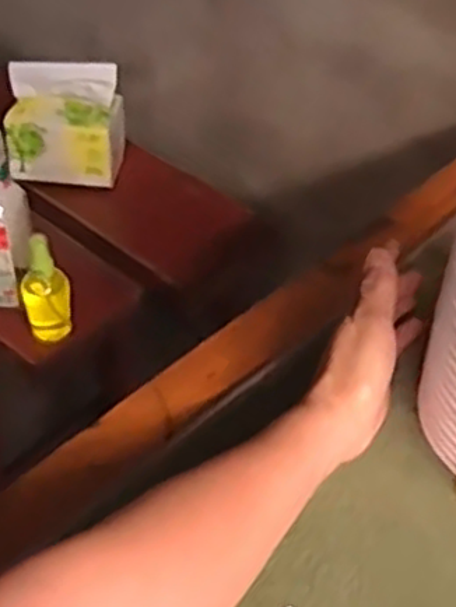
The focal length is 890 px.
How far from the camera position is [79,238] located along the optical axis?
963mm

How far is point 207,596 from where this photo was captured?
384mm

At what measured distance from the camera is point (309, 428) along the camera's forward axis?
0.477 m

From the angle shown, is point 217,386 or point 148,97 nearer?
point 217,386

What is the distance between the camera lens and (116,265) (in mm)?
985

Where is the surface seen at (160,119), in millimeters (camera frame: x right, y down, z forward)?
(-106, -284, 1377)

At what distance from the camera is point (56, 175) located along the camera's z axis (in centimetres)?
109.1

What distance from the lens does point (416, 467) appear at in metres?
0.531

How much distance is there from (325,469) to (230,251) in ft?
1.881

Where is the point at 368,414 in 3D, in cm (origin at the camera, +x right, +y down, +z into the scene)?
(8.0, 6.3, 50.8)

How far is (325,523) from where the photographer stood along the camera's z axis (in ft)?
1.645

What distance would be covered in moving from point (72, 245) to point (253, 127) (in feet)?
1.300

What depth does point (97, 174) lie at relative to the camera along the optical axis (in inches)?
42.47

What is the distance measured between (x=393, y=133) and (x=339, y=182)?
0.088 metres

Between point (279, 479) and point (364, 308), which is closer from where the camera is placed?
point (279, 479)

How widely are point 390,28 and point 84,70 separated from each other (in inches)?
14.13

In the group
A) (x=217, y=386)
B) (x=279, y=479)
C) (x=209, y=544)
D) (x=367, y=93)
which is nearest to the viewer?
(x=209, y=544)

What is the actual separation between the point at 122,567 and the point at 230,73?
981mm

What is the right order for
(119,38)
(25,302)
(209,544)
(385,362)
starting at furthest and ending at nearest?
1. (119,38)
2. (25,302)
3. (385,362)
4. (209,544)

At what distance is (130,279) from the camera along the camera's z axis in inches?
39.04

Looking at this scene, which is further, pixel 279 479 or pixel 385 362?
pixel 385 362

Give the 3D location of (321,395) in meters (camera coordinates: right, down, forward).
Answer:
(0.052, 0.052, 0.503)
